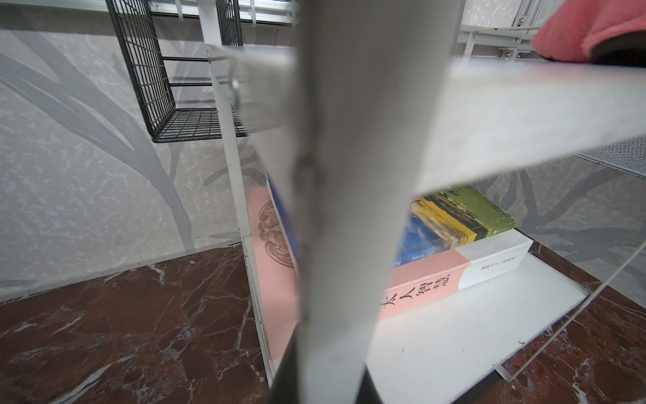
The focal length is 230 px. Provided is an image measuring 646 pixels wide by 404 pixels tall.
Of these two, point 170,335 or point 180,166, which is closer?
point 170,335

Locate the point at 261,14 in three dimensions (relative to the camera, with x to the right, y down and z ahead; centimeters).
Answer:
(-8.5, -24.5, 31.5)

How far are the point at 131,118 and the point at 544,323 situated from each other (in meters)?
0.57

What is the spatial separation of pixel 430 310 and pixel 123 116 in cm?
47.5

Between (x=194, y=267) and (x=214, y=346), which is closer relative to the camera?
(x=214, y=346)

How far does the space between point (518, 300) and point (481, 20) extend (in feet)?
1.91

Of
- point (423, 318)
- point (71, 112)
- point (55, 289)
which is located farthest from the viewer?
point (55, 289)

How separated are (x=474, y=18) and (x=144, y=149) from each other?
0.71m

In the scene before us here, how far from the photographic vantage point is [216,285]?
40.8 centimetres

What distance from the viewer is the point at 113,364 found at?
1.002ft

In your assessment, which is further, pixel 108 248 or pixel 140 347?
pixel 108 248

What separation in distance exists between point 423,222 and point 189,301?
1.276 feet

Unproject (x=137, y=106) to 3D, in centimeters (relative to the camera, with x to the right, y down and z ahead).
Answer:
(-28.2, -13.6, 34.5)

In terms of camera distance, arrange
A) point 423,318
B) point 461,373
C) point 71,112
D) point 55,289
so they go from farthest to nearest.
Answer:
point 55,289 → point 71,112 → point 423,318 → point 461,373

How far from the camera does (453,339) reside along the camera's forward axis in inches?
7.42

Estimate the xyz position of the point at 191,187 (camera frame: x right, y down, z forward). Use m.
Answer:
(-0.251, -0.025, 0.433)

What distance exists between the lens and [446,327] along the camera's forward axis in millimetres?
195

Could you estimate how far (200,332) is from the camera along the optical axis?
34.3 cm

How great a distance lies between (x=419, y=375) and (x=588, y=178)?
2.174 ft

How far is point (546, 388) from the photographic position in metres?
0.31

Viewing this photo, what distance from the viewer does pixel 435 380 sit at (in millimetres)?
167

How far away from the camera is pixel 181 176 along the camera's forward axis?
41.7 centimetres

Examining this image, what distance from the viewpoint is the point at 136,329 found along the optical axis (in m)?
0.34
